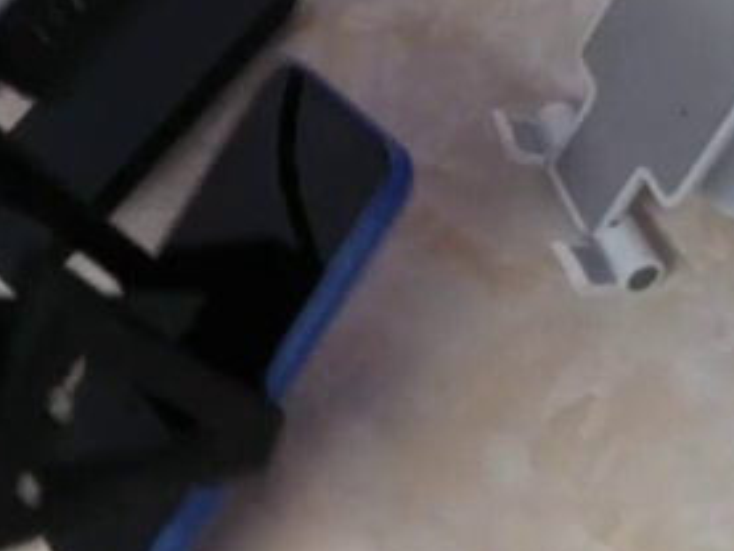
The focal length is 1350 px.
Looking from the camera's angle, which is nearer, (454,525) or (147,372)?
(147,372)

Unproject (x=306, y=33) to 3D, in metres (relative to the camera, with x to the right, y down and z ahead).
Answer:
(-0.021, -0.084, 0.465)

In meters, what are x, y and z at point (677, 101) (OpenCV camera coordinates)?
(0.076, -0.042, 0.326)

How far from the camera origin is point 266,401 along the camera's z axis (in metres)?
0.314

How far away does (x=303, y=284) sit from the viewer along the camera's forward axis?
1.038 ft

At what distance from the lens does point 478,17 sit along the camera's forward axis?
0.429 m

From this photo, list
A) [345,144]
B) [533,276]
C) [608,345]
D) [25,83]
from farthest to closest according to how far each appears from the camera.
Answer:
[533,276] > [608,345] > [345,144] > [25,83]

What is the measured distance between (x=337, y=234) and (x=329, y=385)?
78 millimetres

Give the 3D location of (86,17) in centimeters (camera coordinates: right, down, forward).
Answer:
(-5.9, -5.4, 27.8)

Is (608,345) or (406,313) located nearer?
(608,345)

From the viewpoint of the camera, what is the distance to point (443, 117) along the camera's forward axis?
1.355 ft

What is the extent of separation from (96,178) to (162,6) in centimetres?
7.8

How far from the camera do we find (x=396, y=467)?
1.160 feet

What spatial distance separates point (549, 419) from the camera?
0.341 meters

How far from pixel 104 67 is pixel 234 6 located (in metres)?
0.056

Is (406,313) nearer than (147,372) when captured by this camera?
No

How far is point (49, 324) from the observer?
263 millimetres

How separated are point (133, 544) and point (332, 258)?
90mm

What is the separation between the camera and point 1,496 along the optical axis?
0.275 metres

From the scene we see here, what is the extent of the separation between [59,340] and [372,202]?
3.16 inches

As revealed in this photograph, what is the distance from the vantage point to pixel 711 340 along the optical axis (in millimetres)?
331

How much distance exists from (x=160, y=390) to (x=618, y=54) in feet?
0.491

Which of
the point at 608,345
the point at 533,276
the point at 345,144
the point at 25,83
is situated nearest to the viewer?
the point at 25,83
